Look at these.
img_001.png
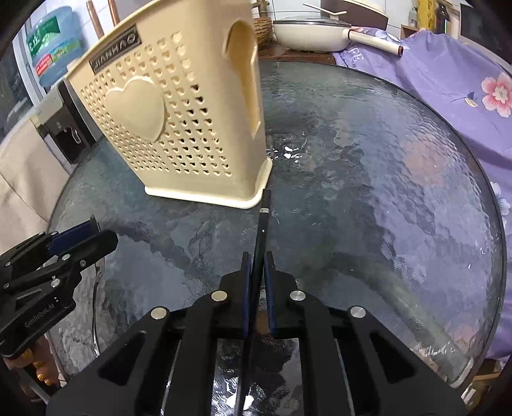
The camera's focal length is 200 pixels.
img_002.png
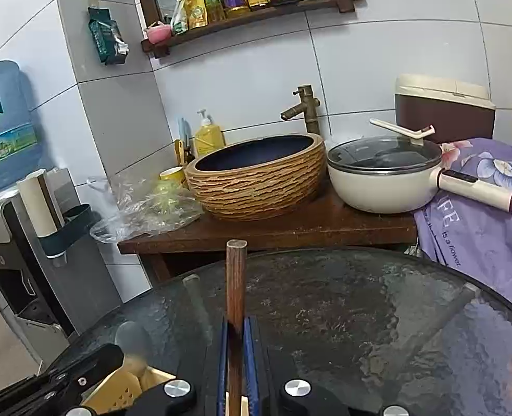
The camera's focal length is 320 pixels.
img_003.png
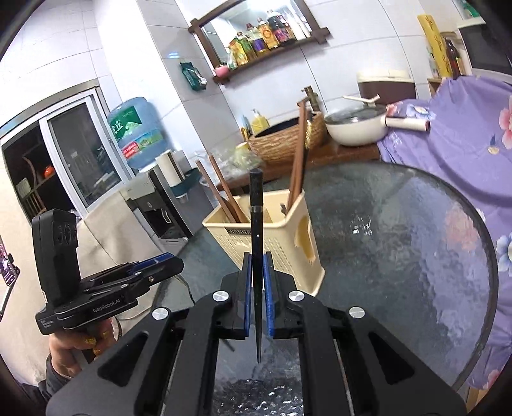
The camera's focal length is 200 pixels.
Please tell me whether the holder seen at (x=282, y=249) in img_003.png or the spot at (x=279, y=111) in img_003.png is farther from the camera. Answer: spot at (x=279, y=111) in img_003.png
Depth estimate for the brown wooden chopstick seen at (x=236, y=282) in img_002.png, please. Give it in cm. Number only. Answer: 11.7
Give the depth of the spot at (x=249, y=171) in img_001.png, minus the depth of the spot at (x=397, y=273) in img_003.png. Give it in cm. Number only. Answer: -9.2
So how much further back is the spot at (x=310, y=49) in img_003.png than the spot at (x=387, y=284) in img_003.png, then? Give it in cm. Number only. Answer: 58.8
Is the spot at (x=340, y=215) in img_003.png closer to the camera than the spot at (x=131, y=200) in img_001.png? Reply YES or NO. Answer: NO
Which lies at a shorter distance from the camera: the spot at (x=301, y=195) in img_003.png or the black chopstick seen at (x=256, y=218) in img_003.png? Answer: black chopstick seen at (x=256, y=218) in img_003.png
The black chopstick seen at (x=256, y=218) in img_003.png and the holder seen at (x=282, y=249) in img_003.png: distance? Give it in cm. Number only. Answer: 13.2
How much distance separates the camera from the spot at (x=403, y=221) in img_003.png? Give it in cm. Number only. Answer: 30.5
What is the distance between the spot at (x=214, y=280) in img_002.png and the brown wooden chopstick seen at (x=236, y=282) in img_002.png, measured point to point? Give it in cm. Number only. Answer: 50.5
